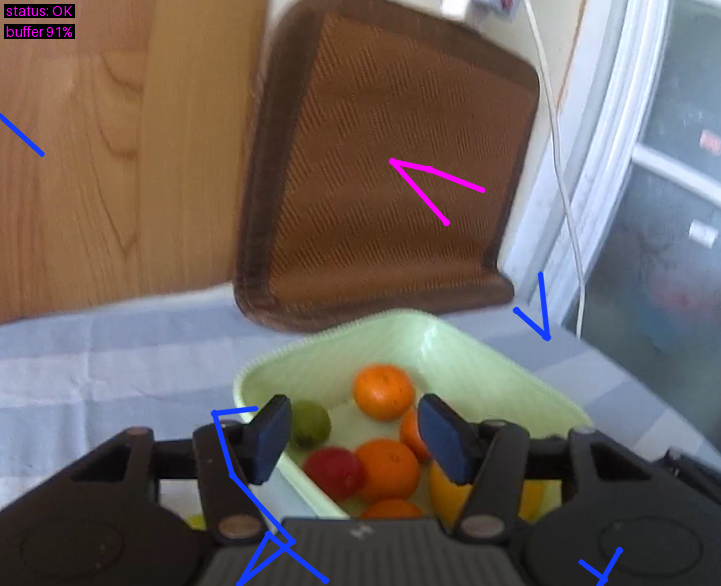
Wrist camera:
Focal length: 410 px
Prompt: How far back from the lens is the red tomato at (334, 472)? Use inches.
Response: 7.1 inches

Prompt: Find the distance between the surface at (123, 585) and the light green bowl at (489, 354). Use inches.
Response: 10.4 inches

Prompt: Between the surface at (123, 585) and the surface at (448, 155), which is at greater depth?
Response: The surface at (448, 155)

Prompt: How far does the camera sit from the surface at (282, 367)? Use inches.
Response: 9.0 inches

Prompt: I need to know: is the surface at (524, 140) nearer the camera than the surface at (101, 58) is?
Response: No

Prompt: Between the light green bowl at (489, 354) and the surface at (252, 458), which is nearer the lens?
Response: The surface at (252, 458)

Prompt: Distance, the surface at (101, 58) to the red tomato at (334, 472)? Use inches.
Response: 12.6 inches

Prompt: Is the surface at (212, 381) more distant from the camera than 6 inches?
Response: Yes

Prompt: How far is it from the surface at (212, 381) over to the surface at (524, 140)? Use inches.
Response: 18.6 inches

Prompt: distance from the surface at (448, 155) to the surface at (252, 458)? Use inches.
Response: 16.1 inches

